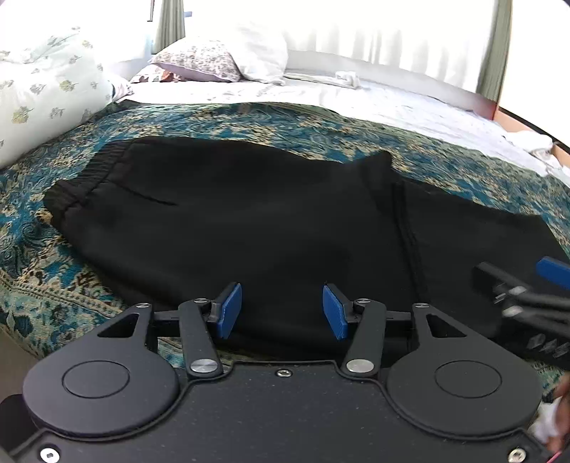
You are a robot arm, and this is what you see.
Now determine: the spot at (439, 228) or the spot at (134, 287), which is farther from the camera? Reply in plain English.
Measured from the camera, the farther of the spot at (439, 228) and the spot at (134, 287) is the spot at (439, 228).
Which of these is closer to the viewer: the spot at (319, 286) or the spot at (330, 300)? Reply in plain English.
Of the spot at (330, 300) and the spot at (319, 286), the one nearer the lens is the spot at (330, 300).
In terms of distance to the camera, which is greater: the spot at (421, 279) or the spot at (178, 382)? Reply in plain English.
Of the spot at (421, 279) and the spot at (178, 382), the one with the larger depth is the spot at (421, 279).
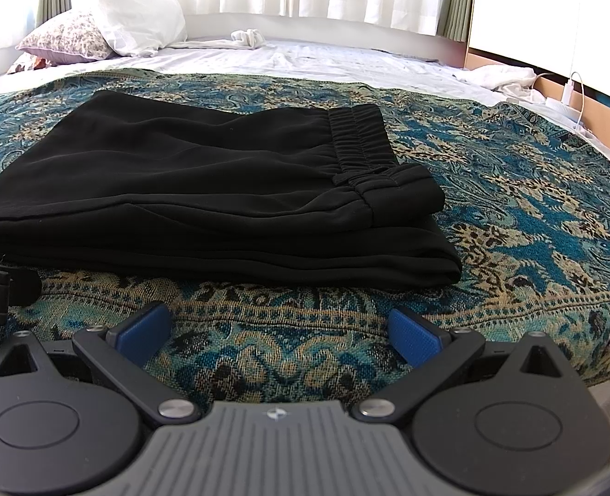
Now determine: the spot at (425, 152) or the spot at (385, 102), which is farther from the camera? Reply in plain English.
Measured from the camera, the farther of the spot at (425, 152) and the spot at (385, 102) is the spot at (385, 102).
Which of these is closer to the viewer: the spot at (448, 355) or the spot at (316, 332)? Reply in plain English.
Of the spot at (316, 332) and the spot at (448, 355), the one nearer the lens is the spot at (448, 355).
In terms of distance to the camera, which is greater: the spot at (567, 162) or the spot at (554, 324)? Reply in plain English.
Of the spot at (567, 162) and the spot at (554, 324), the one with the larger depth is the spot at (567, 162).
